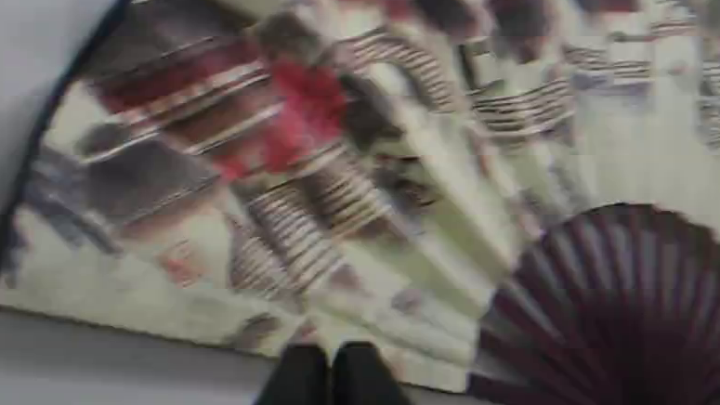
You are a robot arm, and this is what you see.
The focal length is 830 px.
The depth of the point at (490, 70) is 398 mm.
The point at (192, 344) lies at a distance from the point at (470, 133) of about 163 mm.
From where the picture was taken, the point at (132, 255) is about 286 mm away.
